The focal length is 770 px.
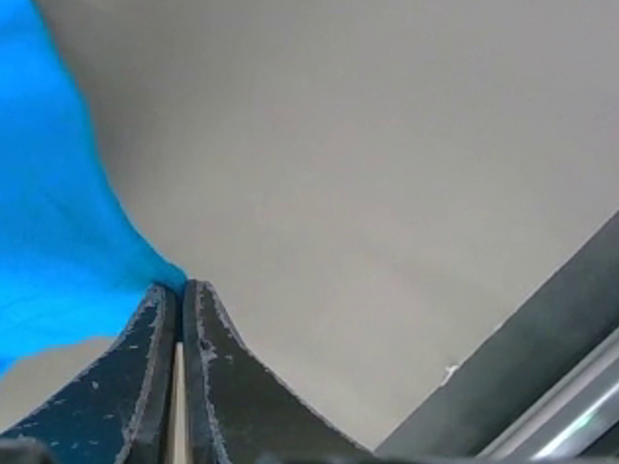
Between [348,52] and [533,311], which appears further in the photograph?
[533,311]

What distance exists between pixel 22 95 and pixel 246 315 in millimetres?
97

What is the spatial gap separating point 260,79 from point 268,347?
0.286 ft

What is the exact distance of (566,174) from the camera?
226 millimetres

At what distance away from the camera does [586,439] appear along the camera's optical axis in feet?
0.86

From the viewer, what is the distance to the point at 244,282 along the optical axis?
0.787ft

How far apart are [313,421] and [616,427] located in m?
0.20

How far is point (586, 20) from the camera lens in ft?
0.68

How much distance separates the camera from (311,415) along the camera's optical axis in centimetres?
8.8

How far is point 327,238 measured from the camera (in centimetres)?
23.4

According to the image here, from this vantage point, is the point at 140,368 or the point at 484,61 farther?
the point at 484,61

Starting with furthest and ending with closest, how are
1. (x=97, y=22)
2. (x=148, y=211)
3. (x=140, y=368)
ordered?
(x=148, y=211)
(x=97, y=22)
(x=140, y=368)

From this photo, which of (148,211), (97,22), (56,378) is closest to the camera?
(97,22)

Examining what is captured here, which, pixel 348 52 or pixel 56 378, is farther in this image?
pixel 56 378

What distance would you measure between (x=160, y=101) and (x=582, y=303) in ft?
0.49

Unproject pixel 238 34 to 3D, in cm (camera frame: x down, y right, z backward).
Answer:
(-5.4, -2.0, -20.8)

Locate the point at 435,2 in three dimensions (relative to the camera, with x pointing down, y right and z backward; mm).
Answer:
(-60, 32, -205)

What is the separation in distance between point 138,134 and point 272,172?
41mm

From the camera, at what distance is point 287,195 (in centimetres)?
22.8

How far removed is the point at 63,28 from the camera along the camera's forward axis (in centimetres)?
20.6

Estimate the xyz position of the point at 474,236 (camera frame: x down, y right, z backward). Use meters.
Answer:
(0.001, 0.047, -0.234)

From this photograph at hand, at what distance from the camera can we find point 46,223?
23.1 centimetres
